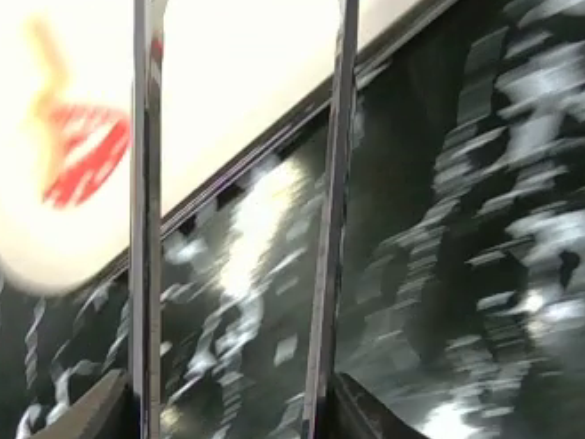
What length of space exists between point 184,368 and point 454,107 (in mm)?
156

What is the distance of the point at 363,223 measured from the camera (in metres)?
0.28

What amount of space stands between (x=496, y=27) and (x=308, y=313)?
128 millimetres

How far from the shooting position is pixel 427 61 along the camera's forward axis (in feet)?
0.89

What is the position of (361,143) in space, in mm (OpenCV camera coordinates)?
(26, -29, 278)

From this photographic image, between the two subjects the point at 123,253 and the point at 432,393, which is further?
the point at 123,253

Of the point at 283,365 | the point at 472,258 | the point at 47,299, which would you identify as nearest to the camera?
the point at 472,258

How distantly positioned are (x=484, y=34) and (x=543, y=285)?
9.3cm

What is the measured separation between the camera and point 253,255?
0.29 meters

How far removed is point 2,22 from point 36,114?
0.148ft

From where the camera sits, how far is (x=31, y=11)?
1.026ft

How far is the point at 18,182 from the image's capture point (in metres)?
0.32

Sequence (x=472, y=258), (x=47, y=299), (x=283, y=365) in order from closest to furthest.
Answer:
(x=472, y=258)
(x=283, y=365)
(x=47, y=299)

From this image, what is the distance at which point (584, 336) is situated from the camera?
0.26 meters

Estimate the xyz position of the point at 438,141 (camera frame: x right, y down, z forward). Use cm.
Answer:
(5.4, -2.9, 27.0)

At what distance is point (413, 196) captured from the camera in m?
0.27

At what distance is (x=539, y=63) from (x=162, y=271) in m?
0.17

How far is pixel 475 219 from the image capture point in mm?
267

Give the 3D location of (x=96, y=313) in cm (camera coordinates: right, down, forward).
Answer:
(-9.1, 4.3, 31.4)

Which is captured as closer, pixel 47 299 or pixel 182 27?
pixel 182 27

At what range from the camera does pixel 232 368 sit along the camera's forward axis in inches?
11.68

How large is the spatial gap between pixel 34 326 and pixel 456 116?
21.2 cm
